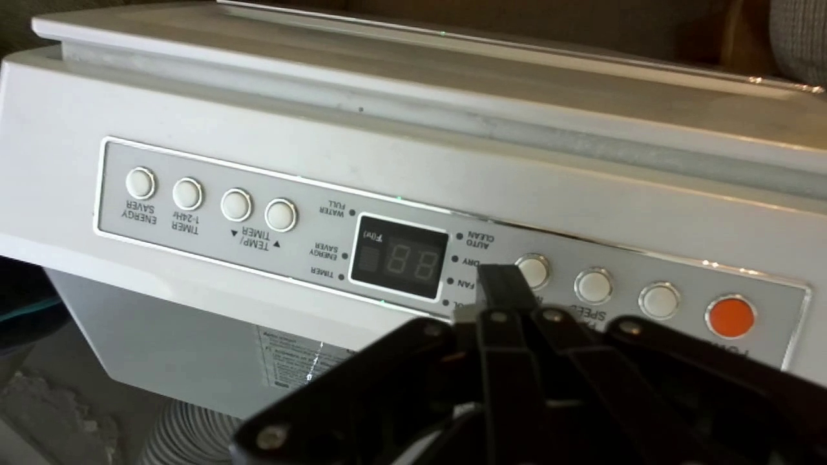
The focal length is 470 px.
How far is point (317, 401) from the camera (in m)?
0.094
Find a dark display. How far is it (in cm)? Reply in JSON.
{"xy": [400, 257], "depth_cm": 21.0}
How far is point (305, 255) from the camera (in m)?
0.219
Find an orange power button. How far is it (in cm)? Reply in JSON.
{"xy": [729, 316], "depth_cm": 18.7}
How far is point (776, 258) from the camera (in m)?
0.183
